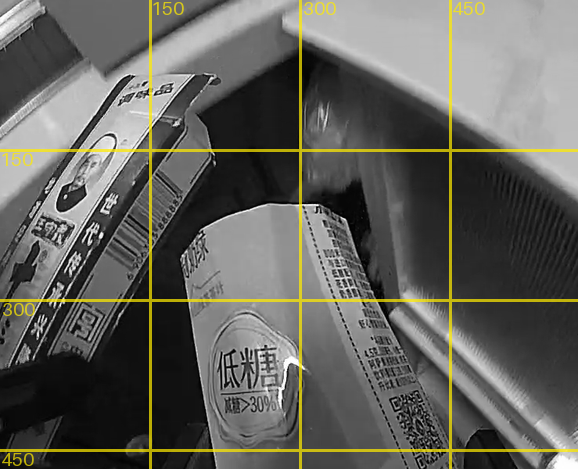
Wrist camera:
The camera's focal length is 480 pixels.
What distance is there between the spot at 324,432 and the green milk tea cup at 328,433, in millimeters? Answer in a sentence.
The direct distance between the spot at 324,432 and the green milk tea cup at 328,433 works out to 1 millimeter.
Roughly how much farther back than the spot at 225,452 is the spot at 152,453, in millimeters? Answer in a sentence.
Depth-wise, the spot at 152,453 exceeds the spot at 225,452 by 423 millimeters.
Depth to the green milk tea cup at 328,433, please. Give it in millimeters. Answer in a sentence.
By my estimate, the green milk tea cup at 328,433 is 91 millimeters from the camera.
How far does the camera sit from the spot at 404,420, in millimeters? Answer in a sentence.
The spot at 404,420 sits 97 millimeters from the camera.
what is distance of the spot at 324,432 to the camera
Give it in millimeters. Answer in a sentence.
The camera sees the spot at 324,432 at a depth of 92 millimeters.
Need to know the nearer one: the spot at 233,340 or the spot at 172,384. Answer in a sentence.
Looking at the spot at 233,340 and the spot at 172,384, the camera sits closer to the spot at 233,340.
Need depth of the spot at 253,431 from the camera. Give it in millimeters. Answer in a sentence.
The spot at 253,431 sits 95 millimeters from the camera.
